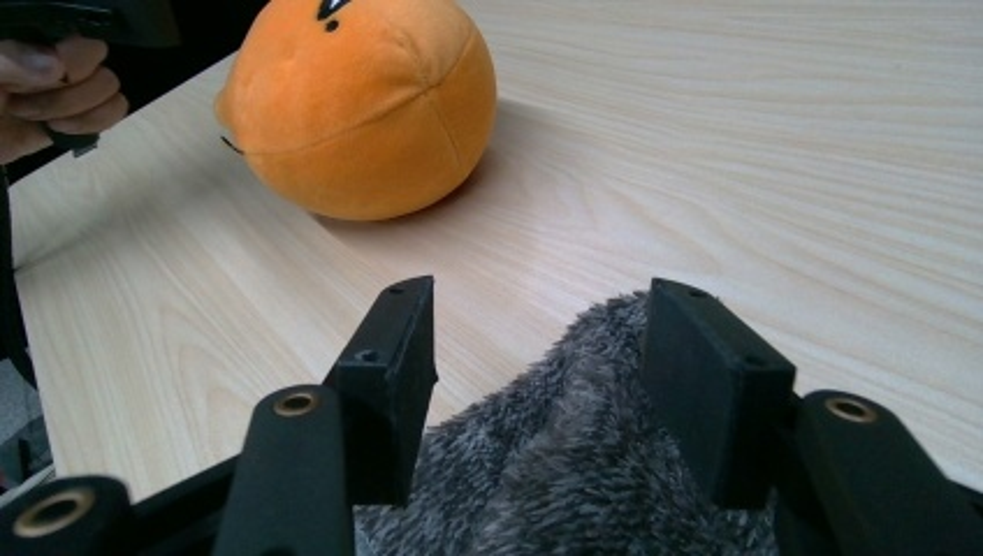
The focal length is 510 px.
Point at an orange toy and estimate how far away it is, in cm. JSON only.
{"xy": [355, 98], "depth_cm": 20.4}
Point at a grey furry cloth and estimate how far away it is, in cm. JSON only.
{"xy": [555, 476], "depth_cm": 12.6}
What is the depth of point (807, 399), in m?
0.067
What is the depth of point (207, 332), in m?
0.252
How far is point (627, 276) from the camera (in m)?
0.200
